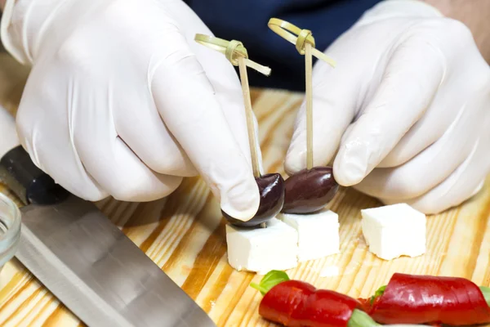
point-to-point distance point (133, 90)–the wooden skewer near (308, 105):
0.077 m.
farther object (point (468, 156) | the dark purple olive near (266, 200)):
Point (468, 156).
the white feta cheese cube near (262, 247) camera distance:
0.430 m.
the green leaf near (270, 281) distance from lens:
0.416 m.
